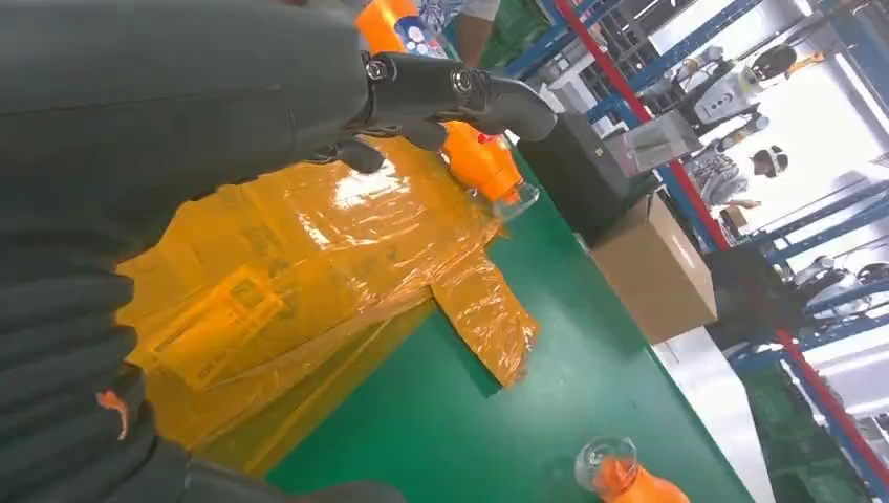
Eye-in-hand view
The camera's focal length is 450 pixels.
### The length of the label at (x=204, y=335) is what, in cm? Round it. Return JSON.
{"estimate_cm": 8}

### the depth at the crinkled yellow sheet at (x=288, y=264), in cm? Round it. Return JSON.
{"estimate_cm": 32}

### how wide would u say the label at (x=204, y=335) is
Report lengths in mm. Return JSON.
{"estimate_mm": 36}

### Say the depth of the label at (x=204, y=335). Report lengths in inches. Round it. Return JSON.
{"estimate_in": 10}

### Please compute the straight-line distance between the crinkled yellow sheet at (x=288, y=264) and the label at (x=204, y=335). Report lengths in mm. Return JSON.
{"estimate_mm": 81}

